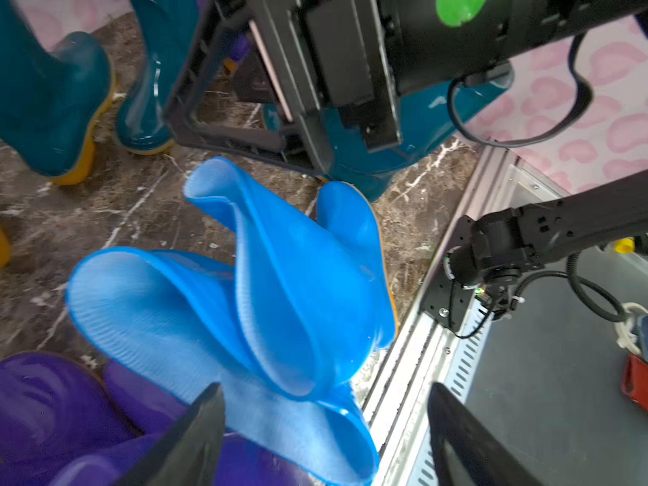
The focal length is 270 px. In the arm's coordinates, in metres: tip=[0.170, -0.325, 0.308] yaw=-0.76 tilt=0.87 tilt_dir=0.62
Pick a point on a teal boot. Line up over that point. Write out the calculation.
Teal boot: at (37, 96)
Going straight down, the gripper lands at: (275, 368)
Offset right in the image: about -0.292 m
Offset up in the image: about 0.273 m
Image right, in the arm's axes = (cos(yaw), sin(yaw)) = (cos(-0.76), sin(-0.76)) = (0.725, -0.689)
Image up, in the arm's axes = (-sin(yaw), cos(yaw)) = (0.689, 0.725)
Move = offset right * image right + offset up * image up = -0.292 * (0.725, -0.689) + 0.273 * (0.689, 0.725) = (-0.024, 0.399) m
New position = tip + move = (0.170, -0.325) + (-0.024, 0.399) = (0.146, 0.074) m
Distance to move = sqrt((-0.024)^2 + 0.399^2) = 0.400 m
Already lined up (within 0.02 m)? 0.400 >= 0.02, so no
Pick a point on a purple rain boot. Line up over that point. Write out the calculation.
Purple rain boot: at (45, 412)
Going straight down, the gripper lands at: (275, 368)
Offset right in the image: about -0.226 m
Offset up in the image: about -0.035 m
Image right, in the arm's axes = (cos(yaw), sin(yaw)) = (cos(-0.76), sin(-0.76)) = (0.725, -0.689)
Image up, in the arm's axes = (-sin(yaw), cos(yaw)) = (0.689, 0.725)
Move = offset right * image right + offset up * image up = -0.226 * (0.725, -0.689) + (-0.035) * (0.689, 0.725) = (-0.188, 0.130) m
New position = tip + move = (0.170, -0.325) + (-0.188, 0.130) = (-0.018, -0.195) m
Distance to move = sqrt((-0.188)^2 + 0.130^2) = 0.229 m
Already lined up (within 0.02 m)? 0.229 >= 0.02, so no
